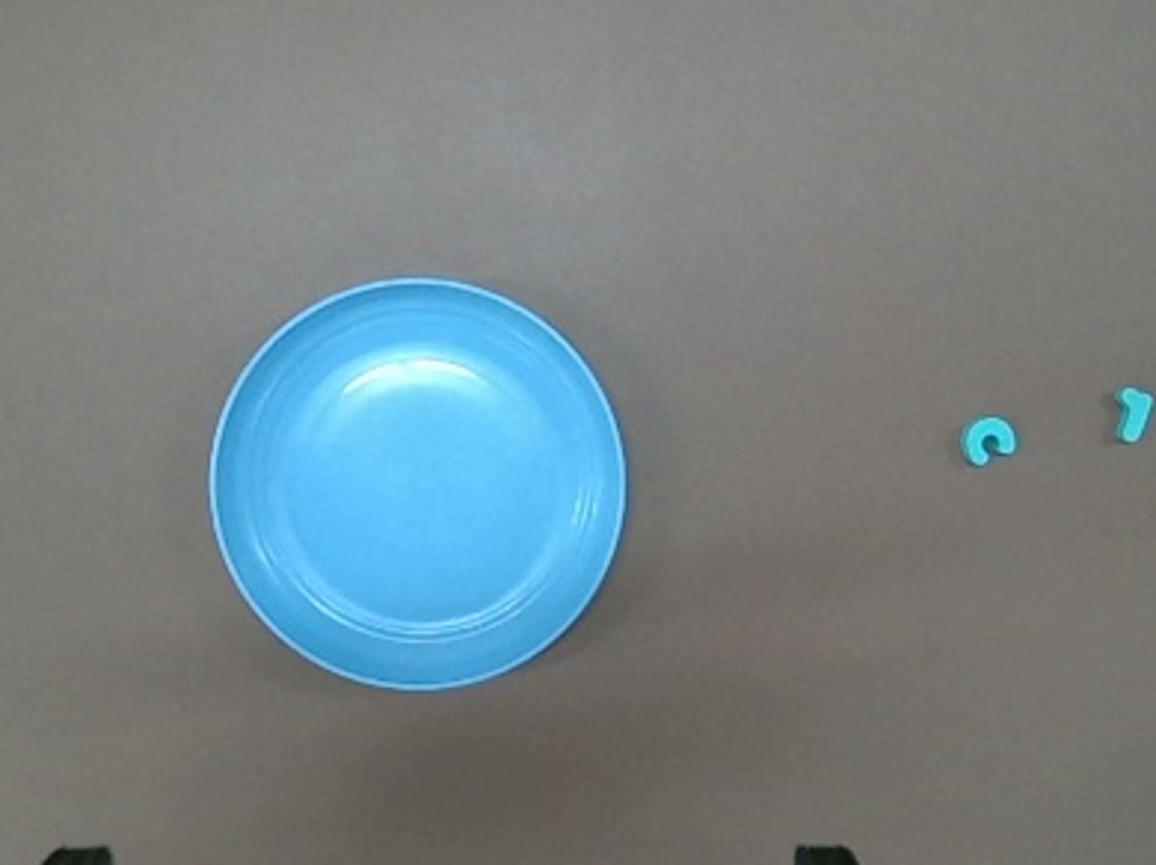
For the blue plate at (419, 466), the width is 19.8cm.
The blue plate at (419, 466) lies at roughly 56.8cm from the camera.
